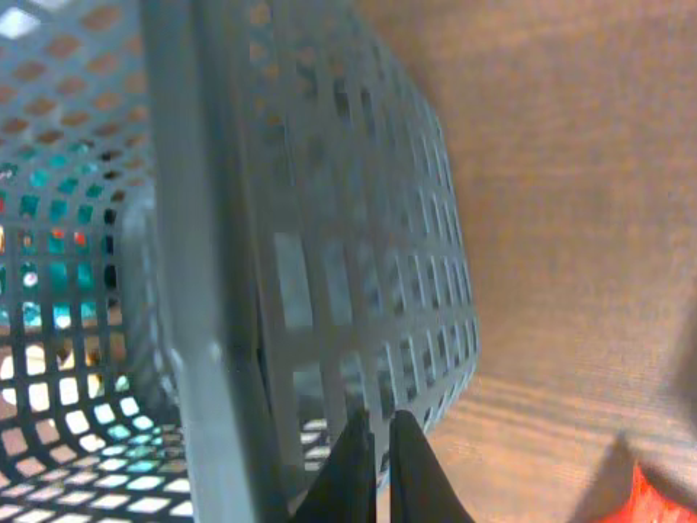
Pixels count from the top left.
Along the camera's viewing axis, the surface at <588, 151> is 11.7 in out.
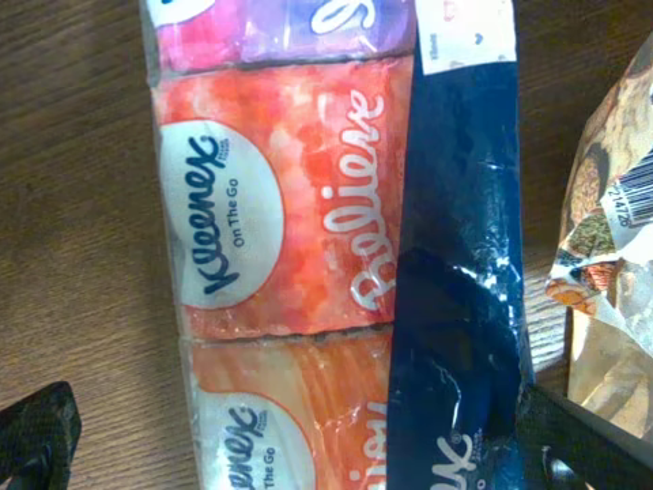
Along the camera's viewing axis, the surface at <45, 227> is 5.6 in out.
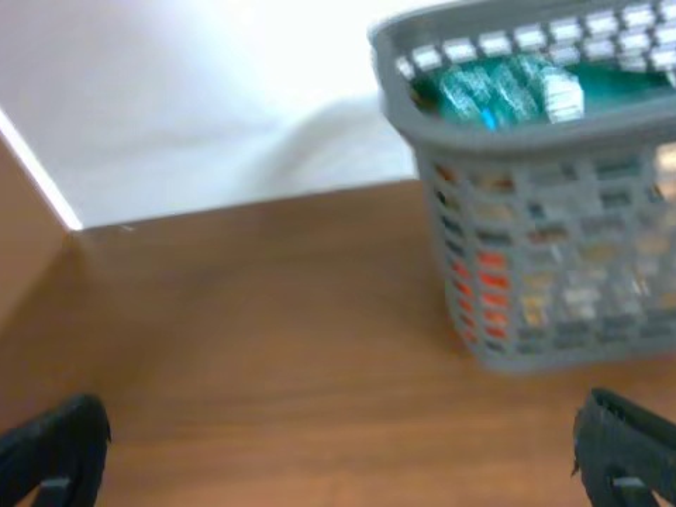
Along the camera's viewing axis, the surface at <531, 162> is 9.5 in out.
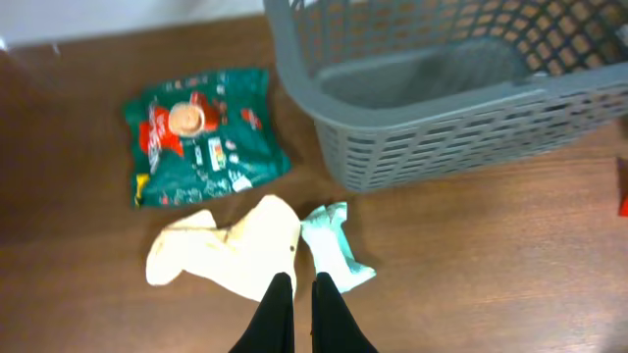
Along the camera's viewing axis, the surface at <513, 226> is 17.9 in out.
